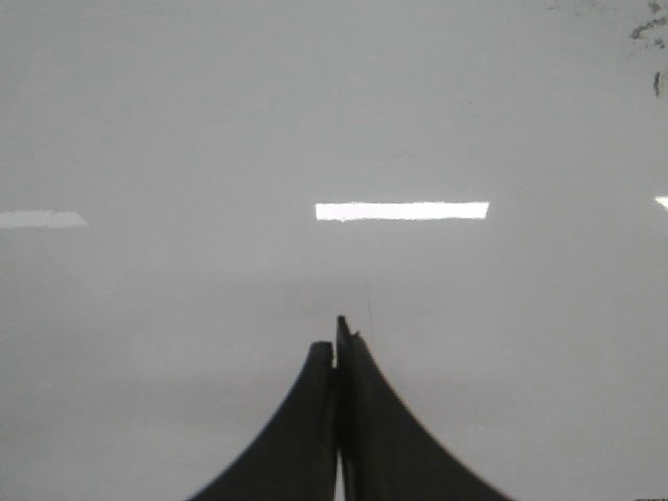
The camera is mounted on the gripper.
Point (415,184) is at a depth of 323 mm.
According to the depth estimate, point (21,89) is 338 mm from the camera.
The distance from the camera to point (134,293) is 333 mm.
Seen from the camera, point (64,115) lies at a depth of 336 mm.
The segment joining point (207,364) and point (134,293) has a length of 66 mm.
